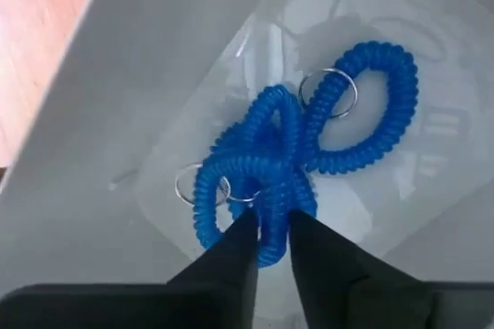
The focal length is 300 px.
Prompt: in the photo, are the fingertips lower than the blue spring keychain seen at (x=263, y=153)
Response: yes

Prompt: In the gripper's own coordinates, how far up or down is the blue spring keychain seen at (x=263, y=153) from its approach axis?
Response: up 22 mm

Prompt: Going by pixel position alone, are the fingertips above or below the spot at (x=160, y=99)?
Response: below

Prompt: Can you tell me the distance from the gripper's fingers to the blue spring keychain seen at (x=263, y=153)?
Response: ~24 mm

